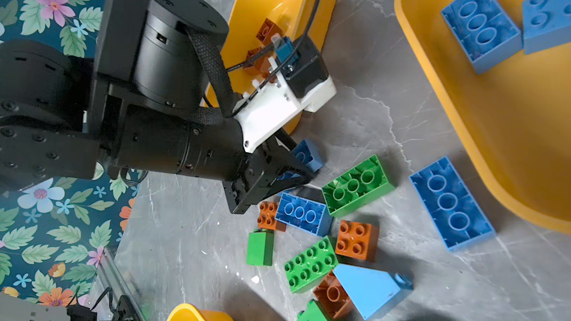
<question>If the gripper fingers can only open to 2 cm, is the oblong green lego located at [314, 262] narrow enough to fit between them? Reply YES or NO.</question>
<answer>NO</answer>
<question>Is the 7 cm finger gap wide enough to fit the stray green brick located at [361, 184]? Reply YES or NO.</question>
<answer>YES</answer>
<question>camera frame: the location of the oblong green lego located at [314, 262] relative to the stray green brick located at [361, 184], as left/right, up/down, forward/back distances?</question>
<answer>4.3 cm to the left, then 7.3 cm down, then 1.0 cm forward</answer>
